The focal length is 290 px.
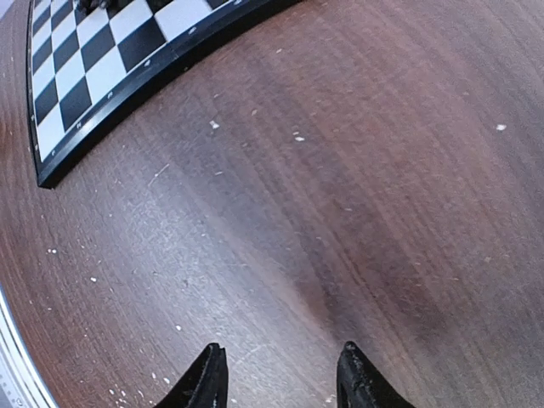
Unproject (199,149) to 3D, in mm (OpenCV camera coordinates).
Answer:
(-42, -29, 153)

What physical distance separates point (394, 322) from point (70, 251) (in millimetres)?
214

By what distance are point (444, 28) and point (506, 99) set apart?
0.054 metres

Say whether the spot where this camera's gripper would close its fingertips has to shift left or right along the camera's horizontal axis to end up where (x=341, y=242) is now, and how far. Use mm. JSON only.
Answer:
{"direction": "right", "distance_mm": 29}

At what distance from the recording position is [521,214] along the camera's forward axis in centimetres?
11.5

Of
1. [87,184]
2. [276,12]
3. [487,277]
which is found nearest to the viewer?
[487,277]

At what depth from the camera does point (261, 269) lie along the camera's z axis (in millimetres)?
142

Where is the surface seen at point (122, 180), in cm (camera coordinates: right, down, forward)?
(-9.6, -1.3, 16.3)

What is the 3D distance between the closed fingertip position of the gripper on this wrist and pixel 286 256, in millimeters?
55

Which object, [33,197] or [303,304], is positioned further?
[33,197]

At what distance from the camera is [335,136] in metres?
0.139

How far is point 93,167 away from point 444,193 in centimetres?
21.4

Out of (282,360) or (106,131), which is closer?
(282,360)

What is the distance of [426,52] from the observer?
0.131m

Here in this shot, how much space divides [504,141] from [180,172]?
0.180 m

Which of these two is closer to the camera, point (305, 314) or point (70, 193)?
point (305, 314)

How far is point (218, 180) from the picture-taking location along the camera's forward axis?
0.149 meters

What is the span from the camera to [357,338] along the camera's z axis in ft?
0.424

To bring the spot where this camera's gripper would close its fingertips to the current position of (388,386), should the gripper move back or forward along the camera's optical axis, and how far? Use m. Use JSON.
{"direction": "back", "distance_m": 0.030}

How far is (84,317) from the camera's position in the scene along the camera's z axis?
16.5 cm

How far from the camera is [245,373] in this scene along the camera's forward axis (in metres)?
0.139

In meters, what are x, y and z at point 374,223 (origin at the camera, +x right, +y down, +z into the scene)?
(0.047, 0.011, 0.132)

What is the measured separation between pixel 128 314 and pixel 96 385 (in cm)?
8.4

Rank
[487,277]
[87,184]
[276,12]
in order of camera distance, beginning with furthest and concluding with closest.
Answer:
[87,184] → [276,12] → [487,277]

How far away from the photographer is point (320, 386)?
131 mm

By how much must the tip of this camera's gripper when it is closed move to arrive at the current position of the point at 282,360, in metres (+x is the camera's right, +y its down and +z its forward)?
(0.002, 0.029, 0.044)

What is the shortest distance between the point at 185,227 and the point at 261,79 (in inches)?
3.57
